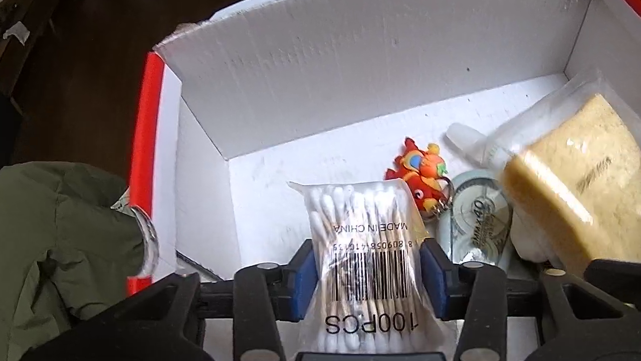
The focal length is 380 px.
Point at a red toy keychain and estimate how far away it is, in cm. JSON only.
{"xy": [423, 169], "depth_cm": 21.6}
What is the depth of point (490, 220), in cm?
20.4
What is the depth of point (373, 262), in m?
0.134
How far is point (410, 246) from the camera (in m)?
0.137
